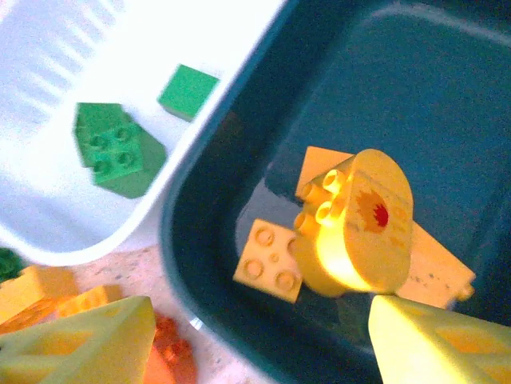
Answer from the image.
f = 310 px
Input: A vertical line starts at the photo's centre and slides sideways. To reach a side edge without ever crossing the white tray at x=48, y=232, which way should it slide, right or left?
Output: right
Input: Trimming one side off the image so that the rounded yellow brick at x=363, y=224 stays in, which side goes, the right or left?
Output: left
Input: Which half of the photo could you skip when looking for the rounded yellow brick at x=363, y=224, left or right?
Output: left
